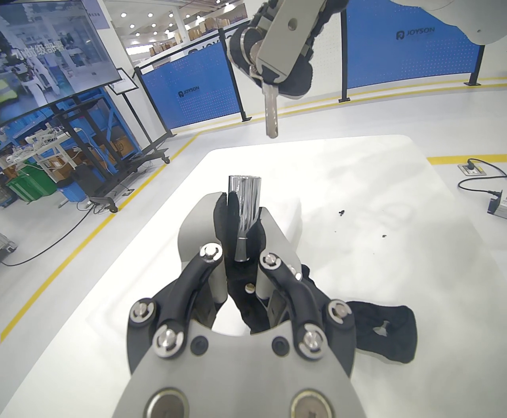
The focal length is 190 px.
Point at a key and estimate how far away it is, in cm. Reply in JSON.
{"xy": [271, 115], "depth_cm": 11.4}
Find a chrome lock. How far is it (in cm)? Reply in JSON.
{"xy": [243, 194], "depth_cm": 11.5}
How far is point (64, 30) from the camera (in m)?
1.556
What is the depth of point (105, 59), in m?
1.951
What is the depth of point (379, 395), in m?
0.152
